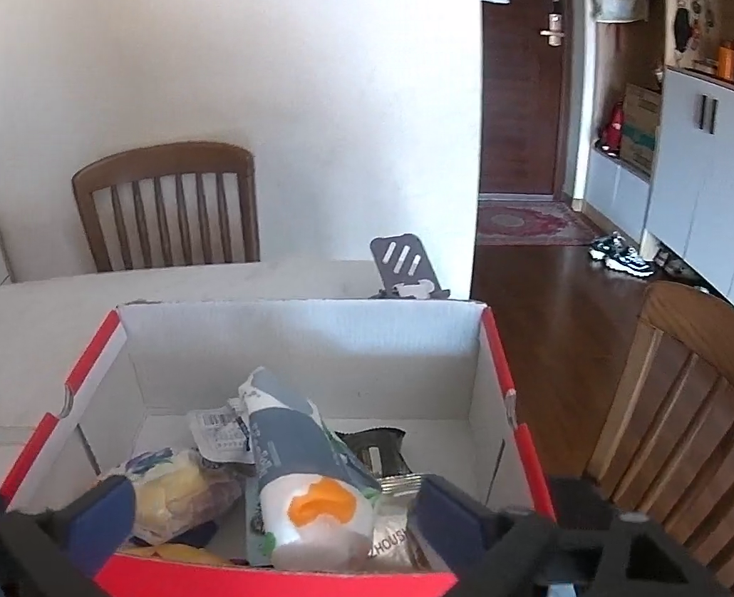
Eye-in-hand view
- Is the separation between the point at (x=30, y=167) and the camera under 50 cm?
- nope
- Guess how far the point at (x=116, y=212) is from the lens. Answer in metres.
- ~1.202 m
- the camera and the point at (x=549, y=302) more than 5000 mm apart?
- nope
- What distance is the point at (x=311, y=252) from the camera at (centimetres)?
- ~137.3 cm
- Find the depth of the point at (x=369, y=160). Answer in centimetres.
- ~127.4 cm
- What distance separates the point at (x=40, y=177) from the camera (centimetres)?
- ~114.9 cm
